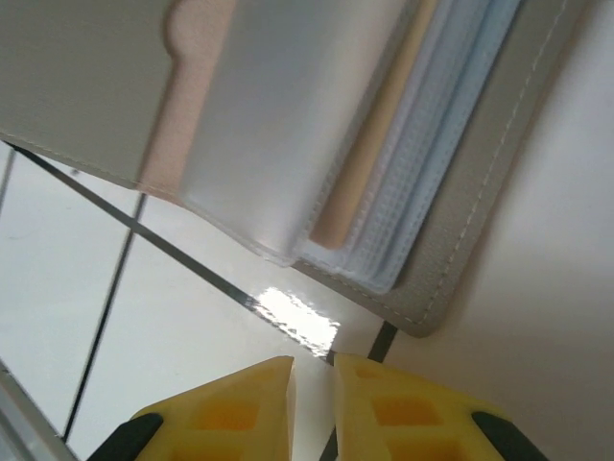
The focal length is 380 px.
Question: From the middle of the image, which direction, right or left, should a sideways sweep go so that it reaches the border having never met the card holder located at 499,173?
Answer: left

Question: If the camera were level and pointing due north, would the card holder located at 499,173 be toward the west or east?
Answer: east

